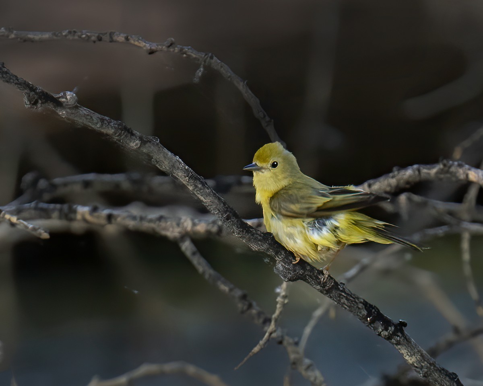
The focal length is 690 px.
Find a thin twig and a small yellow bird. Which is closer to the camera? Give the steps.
Thin twig: at (272, 323), depth ≈ 44.3 cm
Small yellow bird: at (313, 208), depth ≈ 39.5 cm
Depths: 39.5 < 44.3
Closer to the camera: small yellow bird
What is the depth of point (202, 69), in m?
0.436
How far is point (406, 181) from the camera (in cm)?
48.1
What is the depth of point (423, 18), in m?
0.478
